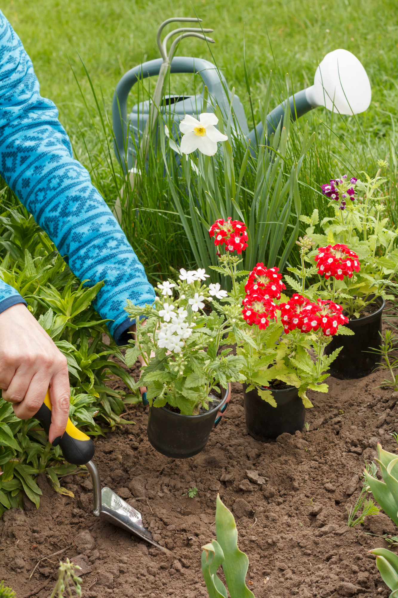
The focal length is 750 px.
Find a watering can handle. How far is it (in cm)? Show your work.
Position in the image: (152, 70)
Opposite edges: (112, 110), (217, 68)
Size in the image = sqrt((217 - 112)^2 + (110 - 68)^2) = 113 px
Physical size: about 20.8 cm
Depth = focal length * physical size / size in the image = 750 * 20.8 / 113 = 138.1 cm
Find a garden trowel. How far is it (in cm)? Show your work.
Position in the image: (103, 495)
Opposite edges: (42, 404), (165, 550)
Size in the image = sqrt((165 - 42)^2 + (550 - 404)^2) = 191 px
Physical size: about 24.6 cm
Depth = focal length * physical size / size in the image = 750 * 24.6 / 191 = 96.6 cm
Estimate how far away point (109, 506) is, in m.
0.98
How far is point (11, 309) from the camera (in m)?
0.86
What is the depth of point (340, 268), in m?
1.03
